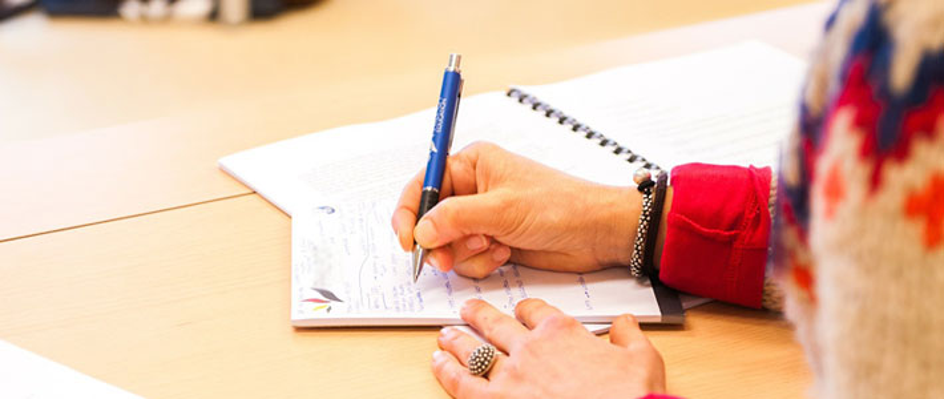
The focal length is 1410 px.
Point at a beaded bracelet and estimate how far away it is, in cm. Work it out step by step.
Position in the image: (644, 220)
Opposite edges: (636, 275), (646, 169)
Span in pixels = sqrt((646 - 636)^2 + (275 - 169)^2) = 106 px
Real span ≈ 6.3 cm
Depth = focal length * real span / span in pixels = 1410 * 6.3 / 106 = 83.8 cm
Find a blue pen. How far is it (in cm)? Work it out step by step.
Position in the image: (438, 149)
Opposite edges: (414, 279), (456, 56)
Span in pixels = sqrt((456 - 414)^2 + (279 - 56)^2) = 227 px
Real span ≈ 13.6 cm
Depth = focal length * real span / span in pixels = 1410 * 13.6 / 227 = 84.5 cm
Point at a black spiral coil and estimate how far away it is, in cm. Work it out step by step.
Position in the image: (581, 129)
Opposite edges: (508, 89), (660, 172)
Span in pixels = sqrt((660 - 508)^2 + (172 - 89)^2) = 173 px
Real span ≈ 11.8 cm
Depth = focal length * real span / span in pixels = 1410 * 11.8 / 173 = 96.2 cm
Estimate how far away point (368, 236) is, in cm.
84.4
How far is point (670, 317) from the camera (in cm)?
78.3
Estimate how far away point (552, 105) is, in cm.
99.5
